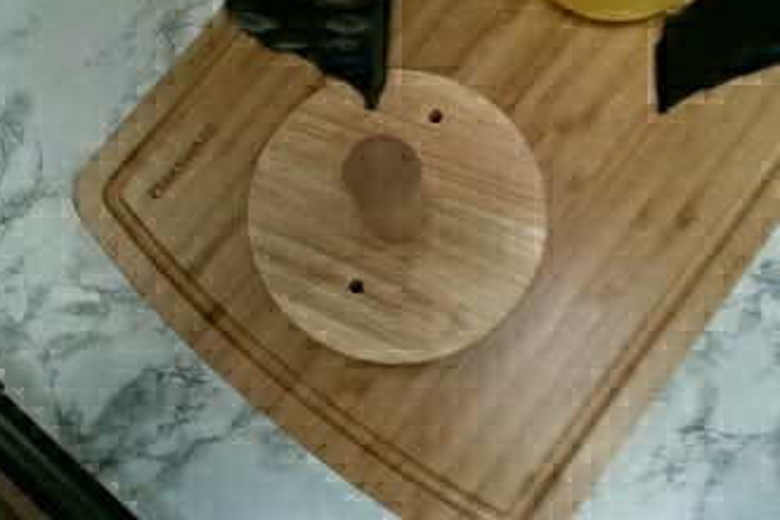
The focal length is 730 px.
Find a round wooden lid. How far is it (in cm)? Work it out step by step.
Pixel: (403, 289)
Opposite edges: (249, 217), (544, 217)
Size in the image = 544 - 249 = 295 px
True size ~ 13.9 cm
Distance = focal length * true size / size in the image = 730 * 13.9 / 295 = 34.4 cm
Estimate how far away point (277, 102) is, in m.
0.39
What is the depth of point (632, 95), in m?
0.37
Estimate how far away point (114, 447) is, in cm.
37.6
